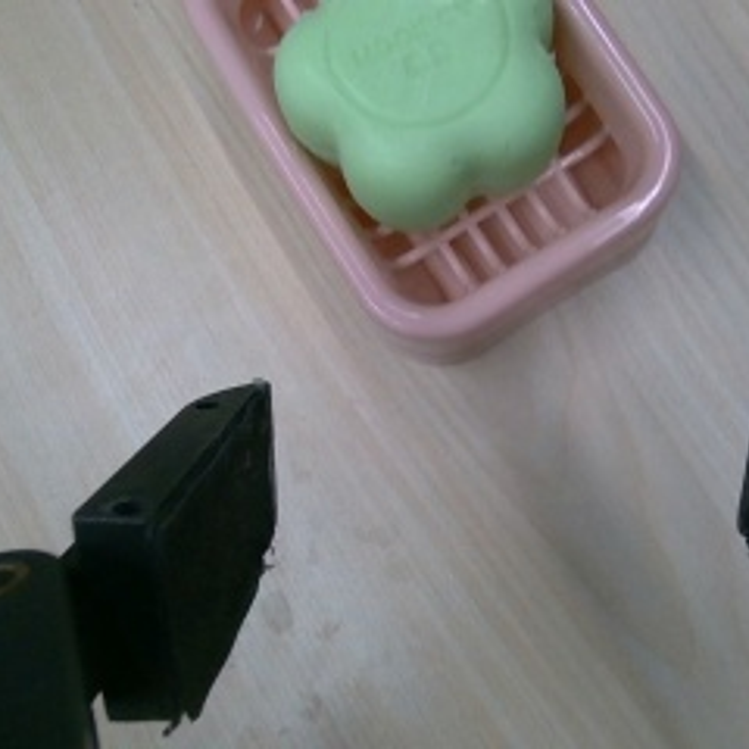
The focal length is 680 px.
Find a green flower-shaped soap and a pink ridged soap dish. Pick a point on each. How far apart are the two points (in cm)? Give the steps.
Green flower-shaped soap: at (422, 98), depth ≈ 14.0 cm
Pink ridged soap dish: at (516, 282), depth ≈ 15.4 cm
Gap in the image plane ≈ 4.2 cm
Depth gap = 15.4 - 14.0 = 1.4 cm
Straight-line distance = √(gap in the image plane² + depth gap²) = √(4.2² + 1.4²) = 4.4 cm
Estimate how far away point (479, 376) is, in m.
0.185
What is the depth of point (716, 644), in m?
0.174
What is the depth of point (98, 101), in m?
0.202
